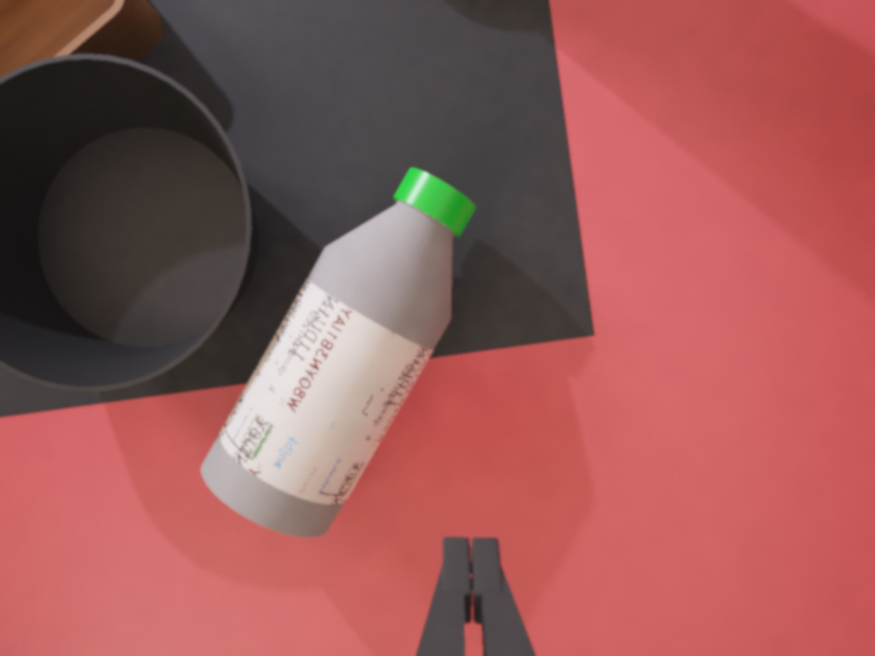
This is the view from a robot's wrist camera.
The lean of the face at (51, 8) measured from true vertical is 90°.
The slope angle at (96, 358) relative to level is 75°.
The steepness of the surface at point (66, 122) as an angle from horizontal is 75°.
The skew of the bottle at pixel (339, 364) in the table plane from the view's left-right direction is 60°.
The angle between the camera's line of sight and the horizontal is 87°.
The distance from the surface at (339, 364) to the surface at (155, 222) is 5 in.
